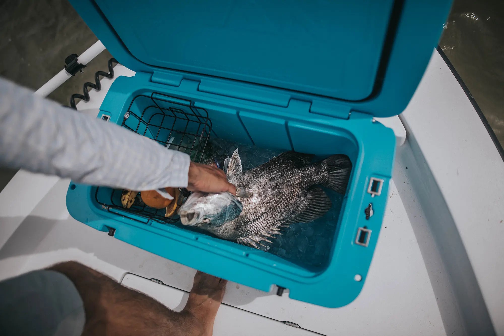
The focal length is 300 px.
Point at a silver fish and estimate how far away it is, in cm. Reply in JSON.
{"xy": [268, 197], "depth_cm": 73.2}
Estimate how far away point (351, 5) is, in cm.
43.9
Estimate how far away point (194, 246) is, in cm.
61.6
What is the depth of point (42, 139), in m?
0.351
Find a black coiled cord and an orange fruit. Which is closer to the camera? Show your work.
Black coiled cord: at (94, 85), depth ≈ 89.5 cm
Orange fruit: at (156, 198), depth ≈ 66.3 cm
Compare the depths: 66.3 < 89.5
Closer: orange fruit
